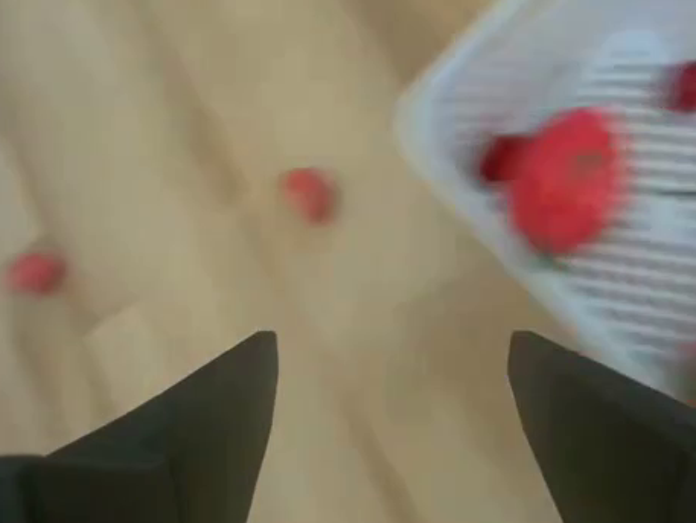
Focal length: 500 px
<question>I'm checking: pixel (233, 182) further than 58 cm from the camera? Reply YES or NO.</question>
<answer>NO</answer>
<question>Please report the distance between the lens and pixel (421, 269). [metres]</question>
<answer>0.261</answer>
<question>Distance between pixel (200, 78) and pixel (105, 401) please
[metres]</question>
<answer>0.209</answer>
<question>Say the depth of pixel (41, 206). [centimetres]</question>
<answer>33.6</answer>
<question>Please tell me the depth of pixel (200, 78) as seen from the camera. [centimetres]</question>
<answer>31.7</answer>
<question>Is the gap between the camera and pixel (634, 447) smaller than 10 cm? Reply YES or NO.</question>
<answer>YES</answer>
